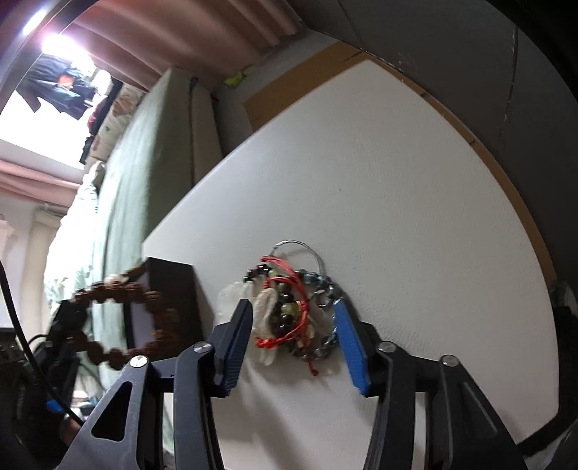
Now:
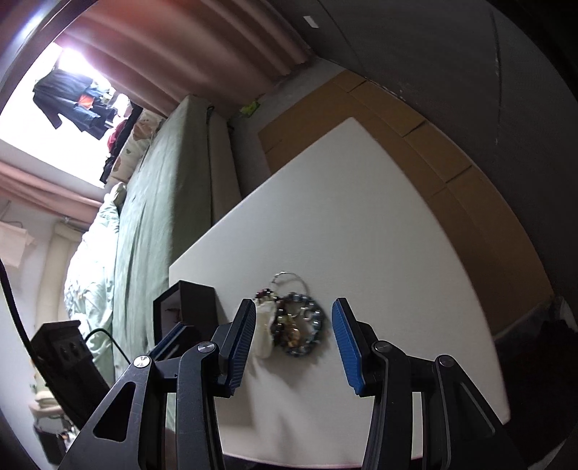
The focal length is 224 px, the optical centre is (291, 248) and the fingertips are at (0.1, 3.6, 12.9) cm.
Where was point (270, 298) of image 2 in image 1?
[269, 277]
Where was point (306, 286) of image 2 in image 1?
[323, 261]
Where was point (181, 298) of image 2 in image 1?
[149, 278]
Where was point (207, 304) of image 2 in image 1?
[183, 284]
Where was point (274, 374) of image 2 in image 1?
[270, 371]
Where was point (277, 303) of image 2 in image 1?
[279, 285]
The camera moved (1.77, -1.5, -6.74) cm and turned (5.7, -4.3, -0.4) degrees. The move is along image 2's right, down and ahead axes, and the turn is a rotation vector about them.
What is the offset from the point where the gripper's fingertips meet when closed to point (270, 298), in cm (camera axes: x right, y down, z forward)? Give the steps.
Same point in image 1: (269, 277)
Lens distortion: small
Corrected for the turn = (269, 277) rotated by (-5.7, 4.3, 0.4) degrees = (285, 300)
Disparity in x = 285 − 270 = 15 px
Pixels from centre = 285 − 291 = -6 px
Depth = (focal length × move right − pixels from centre × move ahead) / disparity = (224 × 1.77 − (-6) × (-6.74)) / 15 = (396.48 − 40.44) / 15 = 356.04 / 15 = 23.7 cm
Right of the camera = (x − centre x) × depth / focal length = (270 − 291) × 23.7 / 224 = -2.2 cm
Down from the camera = (y − centre y) × depth / focal length = (298 − 248) × 23.7 / 224 = 5.3 cm
Offset = (right, down, depth) − fingertips = (-2.2, 5.3, 23.7) − (0.1, 3.6, 12.9) = (-2.3, 1.7, 10.8) cm
Between the fingers? no
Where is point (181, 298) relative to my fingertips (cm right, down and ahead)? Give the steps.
Same point in image 1: (149, 278)
Lens distortion: too large to triangulate
Depth by eye ≈ 25.5 cm
Right of the camera ≈ -14.1 cm
Down from the camera ≈ 6.4 cm
Offset = (right, down, depth) − fingertips = (-14.1, 6.4, 25.5) − (0.1, 3.6, 12.9) = (-14.2, 2.8, 12.6) cm
Between the fingers? no
